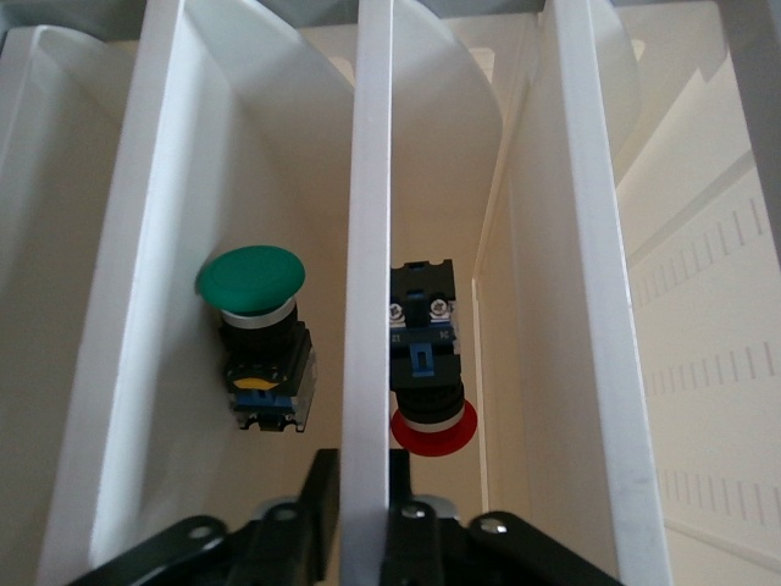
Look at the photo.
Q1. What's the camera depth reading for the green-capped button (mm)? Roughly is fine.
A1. 170

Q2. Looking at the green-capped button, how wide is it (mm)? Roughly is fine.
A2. 37

